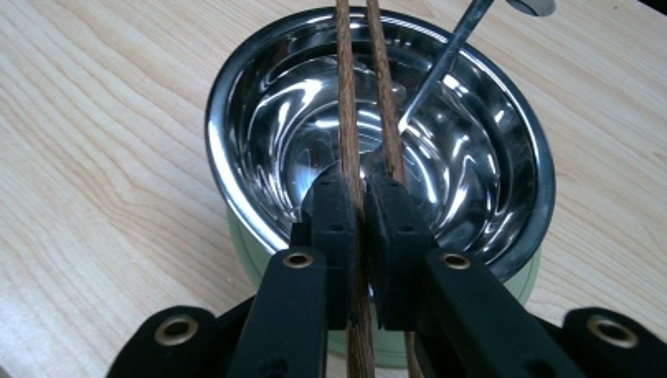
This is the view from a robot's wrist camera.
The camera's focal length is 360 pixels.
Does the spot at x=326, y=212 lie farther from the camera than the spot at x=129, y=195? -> nope
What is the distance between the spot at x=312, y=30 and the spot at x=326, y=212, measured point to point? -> 11.0 cm
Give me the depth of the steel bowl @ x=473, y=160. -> 17.0 cm
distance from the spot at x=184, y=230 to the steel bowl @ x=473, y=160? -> 13.7 cm
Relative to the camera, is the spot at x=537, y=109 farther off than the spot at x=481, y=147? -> yep
